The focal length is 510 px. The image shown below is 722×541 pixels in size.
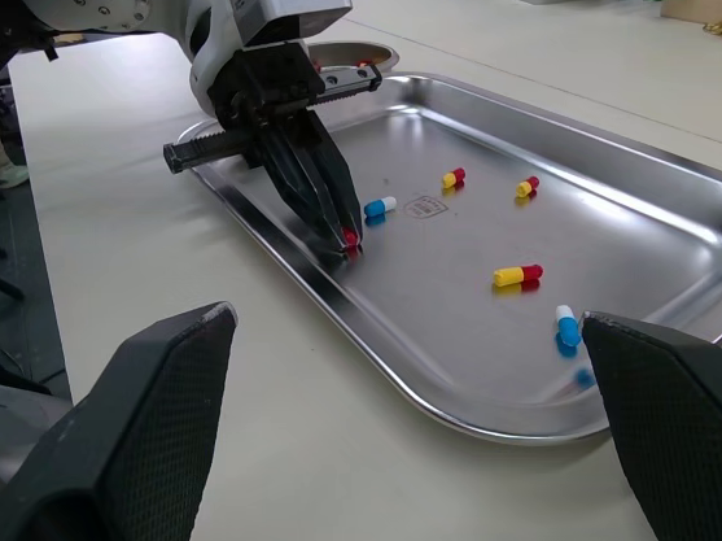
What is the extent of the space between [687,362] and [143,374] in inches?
3.00

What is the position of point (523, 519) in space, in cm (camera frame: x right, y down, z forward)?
(4.7, 7.2, 14.2)

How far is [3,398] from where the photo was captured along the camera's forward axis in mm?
371

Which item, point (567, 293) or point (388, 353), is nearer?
point (388, 353)

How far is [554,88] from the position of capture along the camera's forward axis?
42.9 cm

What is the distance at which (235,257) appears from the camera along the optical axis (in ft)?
0.870

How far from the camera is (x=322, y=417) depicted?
0.589ft

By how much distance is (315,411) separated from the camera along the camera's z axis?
0.181 metres

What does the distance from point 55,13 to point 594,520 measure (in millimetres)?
349

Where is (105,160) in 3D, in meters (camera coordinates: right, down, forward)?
(-0.190, -0.082, 0.380)

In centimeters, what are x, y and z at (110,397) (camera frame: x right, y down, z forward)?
(-3.2, 1.6, 6.4)

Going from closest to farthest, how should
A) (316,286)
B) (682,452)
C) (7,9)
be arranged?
(682,452) → (316,286) → (7,9)

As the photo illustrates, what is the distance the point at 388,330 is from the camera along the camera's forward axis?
210 millimetres

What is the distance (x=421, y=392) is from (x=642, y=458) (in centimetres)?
7.9

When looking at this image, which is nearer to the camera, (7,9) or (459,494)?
(459,494)

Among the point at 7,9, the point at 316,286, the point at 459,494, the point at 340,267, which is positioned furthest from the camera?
the point at 7,9

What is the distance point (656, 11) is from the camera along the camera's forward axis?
605 mm

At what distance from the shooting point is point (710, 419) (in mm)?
64

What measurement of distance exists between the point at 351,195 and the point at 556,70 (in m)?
0.313

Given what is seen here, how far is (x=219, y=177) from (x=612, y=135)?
22.5cm

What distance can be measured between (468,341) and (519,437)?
0.067 meters

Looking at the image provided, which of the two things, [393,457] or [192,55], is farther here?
[192,55]

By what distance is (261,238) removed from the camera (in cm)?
23.1
